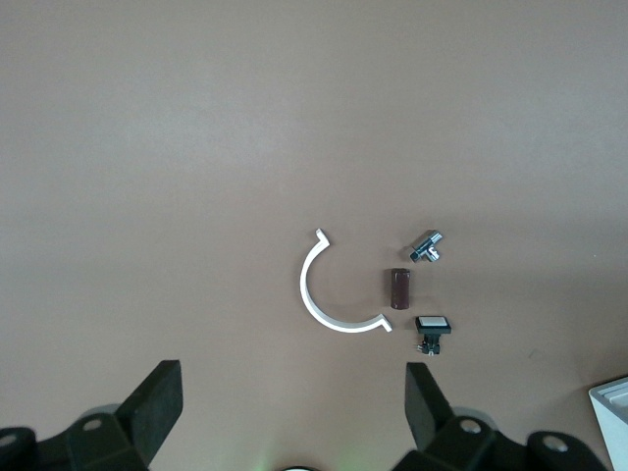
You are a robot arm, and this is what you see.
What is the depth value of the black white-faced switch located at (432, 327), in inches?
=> It's about 23.6 inches away.
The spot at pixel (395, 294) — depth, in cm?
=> 60.2 centimeters or so.
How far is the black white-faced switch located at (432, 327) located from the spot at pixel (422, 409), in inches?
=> 19.9 inches or so.
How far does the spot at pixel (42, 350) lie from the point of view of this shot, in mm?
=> About 682 millimeters.
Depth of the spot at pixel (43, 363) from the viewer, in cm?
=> The camera is 68.7 centimeters from the spot at pixel (43, 363).
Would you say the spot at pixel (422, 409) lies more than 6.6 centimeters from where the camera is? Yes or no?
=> yes
